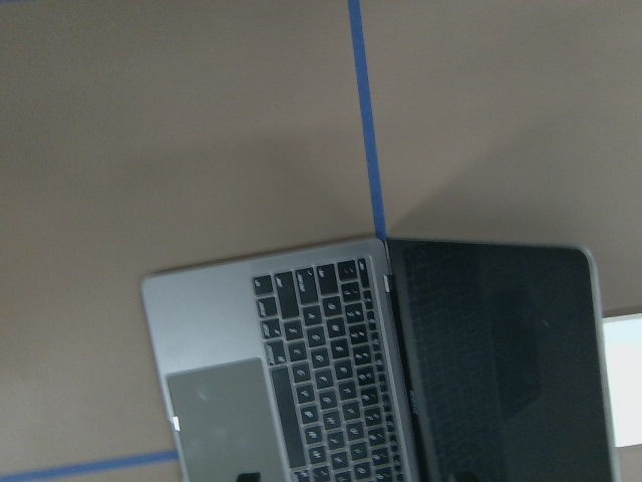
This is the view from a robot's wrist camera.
How far into the scene is the surface at (544, 300), counting from the camera? In meters, please. Number only. Answer: 0.242
i need the depth for the surface at (319, 175)
In meters, please. Number only. Answer: 0.406
How far off is the surface at (544, 300) from the surface at (319, 175)? In meters, please. Number only. Answer: 0.220
So how far away from us is the surface at (376, 190) in this picture? In meters, please. Number only. Answer: 0.409
Please report the distance between the lens and the surface at (473, 16). In meters, please. Number only. Answer: 0.403
The surface at (188, 128) — depth? In meters, please. Number only. Answer: 0.397
how about the surface at (171, 99), is it farther than 0.2 m from the camera
(yes/no) Answer: Yes.
